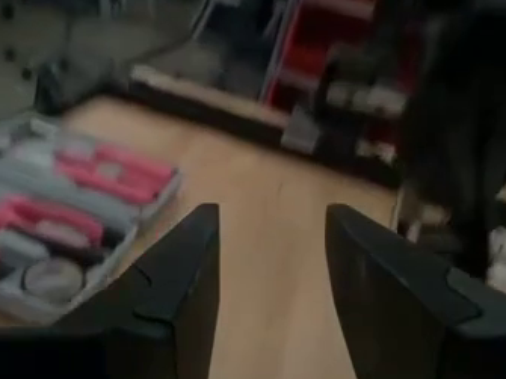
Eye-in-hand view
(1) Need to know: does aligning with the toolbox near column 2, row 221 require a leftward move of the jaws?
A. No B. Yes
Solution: B
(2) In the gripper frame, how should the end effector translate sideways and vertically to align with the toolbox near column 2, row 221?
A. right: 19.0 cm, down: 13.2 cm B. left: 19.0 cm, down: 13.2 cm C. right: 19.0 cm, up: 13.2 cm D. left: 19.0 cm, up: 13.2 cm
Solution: B
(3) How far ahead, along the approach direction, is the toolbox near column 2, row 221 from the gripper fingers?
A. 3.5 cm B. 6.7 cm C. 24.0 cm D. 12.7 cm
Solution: C
